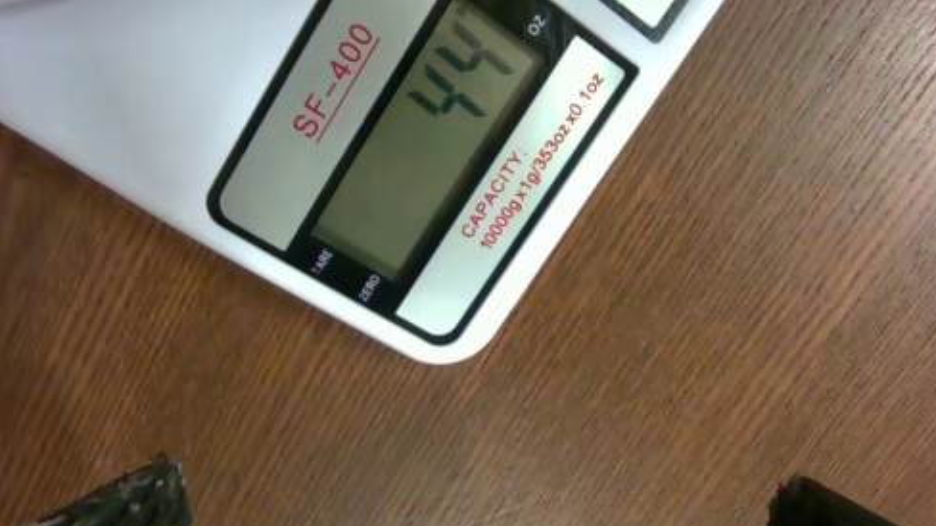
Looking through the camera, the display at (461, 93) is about 4.6 inches away.
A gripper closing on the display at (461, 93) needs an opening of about 0.8 inches.
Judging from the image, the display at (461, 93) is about 2.0 inches long.
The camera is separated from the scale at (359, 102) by 4.5 inches.
